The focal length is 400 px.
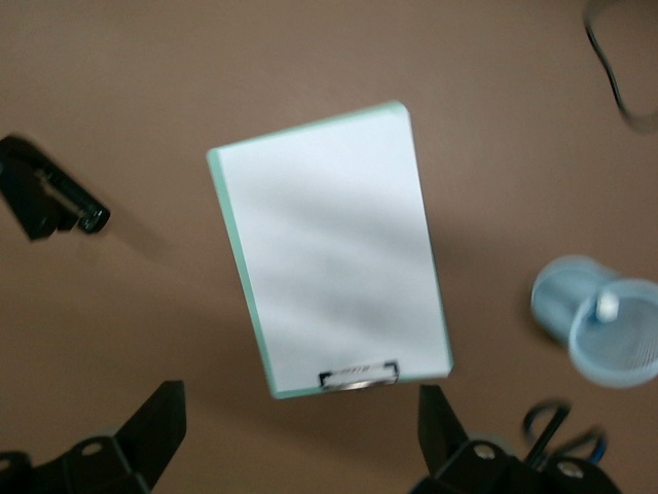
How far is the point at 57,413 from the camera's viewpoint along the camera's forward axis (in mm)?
536

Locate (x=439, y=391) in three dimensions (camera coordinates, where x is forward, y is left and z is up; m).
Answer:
(0.138, -0.038, -0.050)

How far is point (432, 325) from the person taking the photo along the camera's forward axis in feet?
1.487

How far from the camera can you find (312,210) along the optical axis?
443mm

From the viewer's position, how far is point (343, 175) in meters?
0.432

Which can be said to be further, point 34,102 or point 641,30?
point 34,102

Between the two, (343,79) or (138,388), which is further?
(138,388)

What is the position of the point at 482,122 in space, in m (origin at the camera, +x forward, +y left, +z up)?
(0.409, -0.156, 0.130)

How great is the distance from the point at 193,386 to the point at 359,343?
22.2 centimetres

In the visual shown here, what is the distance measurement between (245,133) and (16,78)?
0.273 m

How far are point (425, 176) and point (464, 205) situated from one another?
5.2 centimetres

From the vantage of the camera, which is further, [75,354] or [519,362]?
[75,354]

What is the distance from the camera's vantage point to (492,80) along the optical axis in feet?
1.312

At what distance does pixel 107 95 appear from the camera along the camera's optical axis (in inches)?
17.45

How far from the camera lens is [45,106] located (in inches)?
17.83

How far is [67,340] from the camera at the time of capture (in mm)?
512

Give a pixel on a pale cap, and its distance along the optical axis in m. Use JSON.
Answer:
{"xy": [607, 305], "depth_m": 0.322}

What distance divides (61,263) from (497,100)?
54.1 centimetres
